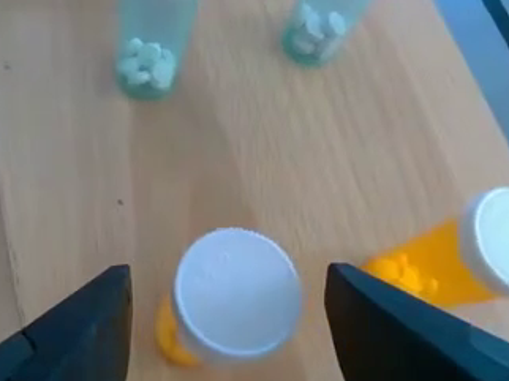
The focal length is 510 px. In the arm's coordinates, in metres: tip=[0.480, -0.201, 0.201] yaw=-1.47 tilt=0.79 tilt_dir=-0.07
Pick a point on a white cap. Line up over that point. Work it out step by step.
White cap: at (236, 293)
Going straight down, the gripper lands at: (238, 283)
Gap right in the image ≈ -0.001 m
Gap up in the image ≈ -0.004 m
Image right, in the arm's axes = (cos(yaw), sin(yaw)) = (cos(-1.47), sin(-1.47)) = (0.101, -0.995)
Image up, in the arm's axes = (-sin(yaw), cos(yaw)) = (0.995, 0.101)
Move = gap right * image right + gap up * image up = -0.001 * (0.101, -0.995) + (-0.004) * (0.995, 0.101) = (-0.004, 0.001) m
Target = tip + move = (0.480, -0.201) + (-0.004, 0.001) = (0.476, -0.200) m
Length of the move = sqrt((-0.004)^2 + 0.001^2) = 0.004 m
Lined up before the move (within 0.02 m)? 0.004 < 0.02, so yes
